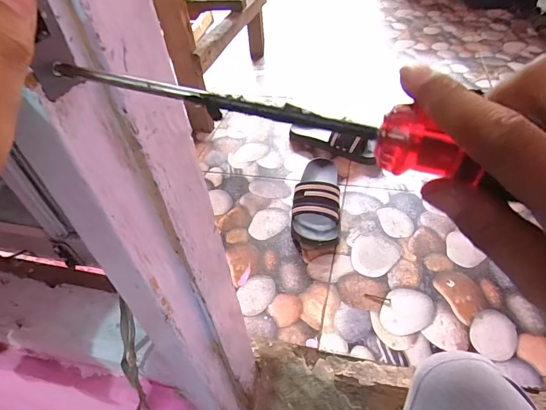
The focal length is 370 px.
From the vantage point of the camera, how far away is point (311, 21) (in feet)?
5.621

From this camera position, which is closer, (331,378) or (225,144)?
(331,378)

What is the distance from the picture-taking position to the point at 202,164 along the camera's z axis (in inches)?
37.92

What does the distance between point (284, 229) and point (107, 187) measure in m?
0.563

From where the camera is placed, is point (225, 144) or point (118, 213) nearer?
point (118, 213)

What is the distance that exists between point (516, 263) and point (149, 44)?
221 mm

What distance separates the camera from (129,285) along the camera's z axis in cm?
27.5

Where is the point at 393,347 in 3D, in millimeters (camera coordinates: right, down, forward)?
(191, 226, 573)

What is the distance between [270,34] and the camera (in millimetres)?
1594

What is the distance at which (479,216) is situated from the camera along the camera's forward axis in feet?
0.442

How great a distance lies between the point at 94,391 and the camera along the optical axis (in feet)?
1.447

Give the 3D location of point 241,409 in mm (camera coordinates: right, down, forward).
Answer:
(-45, 302, 547)

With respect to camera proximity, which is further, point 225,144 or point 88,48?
point 225,144

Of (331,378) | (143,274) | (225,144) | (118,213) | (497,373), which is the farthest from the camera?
(225,144)

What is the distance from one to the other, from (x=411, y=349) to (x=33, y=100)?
0.580 metres

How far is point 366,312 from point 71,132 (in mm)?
544

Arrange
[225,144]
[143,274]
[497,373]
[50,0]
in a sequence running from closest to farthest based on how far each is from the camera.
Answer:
[50,0] → [143,274] → [497,373] → [225,144]

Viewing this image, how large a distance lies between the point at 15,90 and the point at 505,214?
0.617ft

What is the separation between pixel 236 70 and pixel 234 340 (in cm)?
128.3

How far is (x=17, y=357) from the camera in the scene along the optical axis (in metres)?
0.480

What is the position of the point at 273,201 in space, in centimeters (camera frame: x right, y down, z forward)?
(0.3, -0.8, 83.4)

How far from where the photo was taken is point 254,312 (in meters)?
0.640

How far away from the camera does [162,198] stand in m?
0.257
